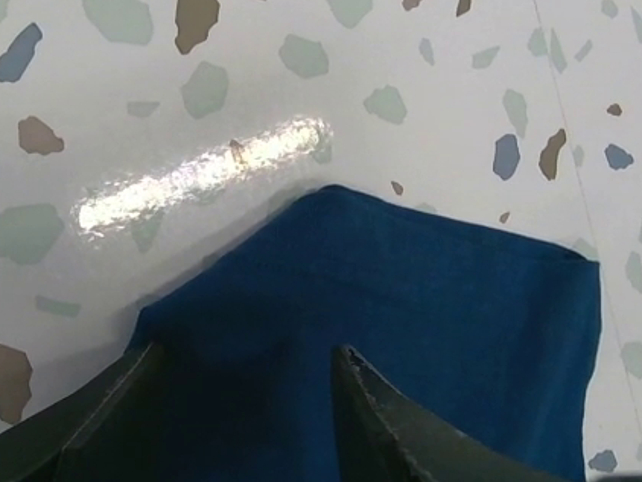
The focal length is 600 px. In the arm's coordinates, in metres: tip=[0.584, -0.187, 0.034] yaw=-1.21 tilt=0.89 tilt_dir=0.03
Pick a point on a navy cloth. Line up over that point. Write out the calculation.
Navy cloth: pixel (476, 318)
Spot straight below the gripper: (229, 345)
Error right in the picture ≈ 0.085 m
Error up in the picture ≈ 0.003 m
Picture right, in the arm's axes = (cos(yaw), sin(yaw)) = (cos(-1.21), sin(-1.21)) = (0.353, -0.936)
Picture up, in the arm's axes = (-sin(yaw), cos(yaw)) = (0.936, 0.353)
Move = error right × picture right + error up × picture up = 0.085 × (0.353, -0.936) + 0.003 × (0.936, 0.353) = (0.033, -0.079) m
Goal = tip + move = (0.584, -0.187) + (0.033, -0.079) = (0.617, -0.266) m
Distance to move = √(0.033² + (-0.079)²) = 0.086 m
Already lined up (within 0.02 m)? 0.086 ≥ 0.02, so no
